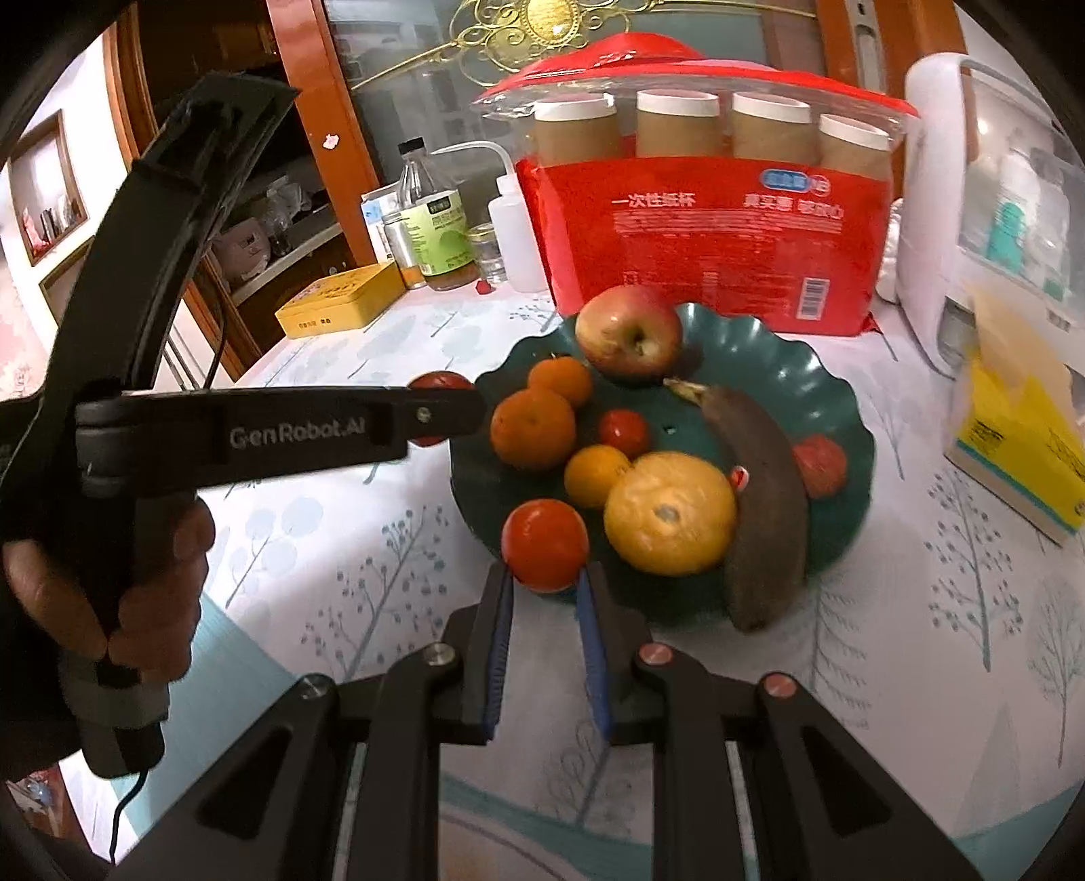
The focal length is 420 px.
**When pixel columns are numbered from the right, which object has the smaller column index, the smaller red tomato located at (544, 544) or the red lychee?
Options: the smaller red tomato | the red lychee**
the red lychee

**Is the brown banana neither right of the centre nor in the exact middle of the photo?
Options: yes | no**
no

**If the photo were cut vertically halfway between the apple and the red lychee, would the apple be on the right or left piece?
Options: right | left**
left

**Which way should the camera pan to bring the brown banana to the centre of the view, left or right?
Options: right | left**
right

